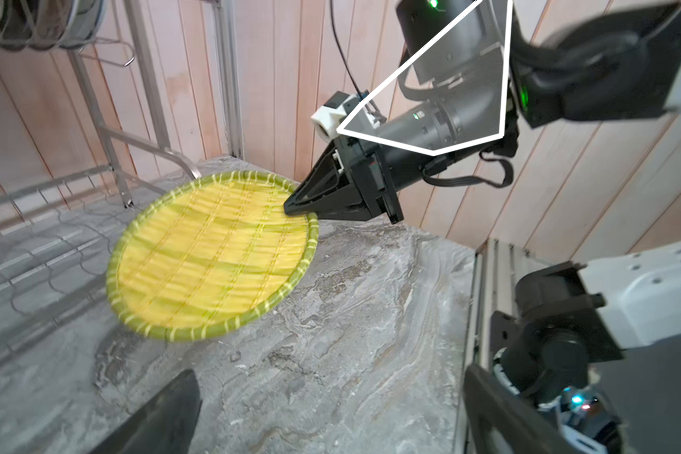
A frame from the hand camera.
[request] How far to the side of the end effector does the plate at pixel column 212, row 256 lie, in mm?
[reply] left 102
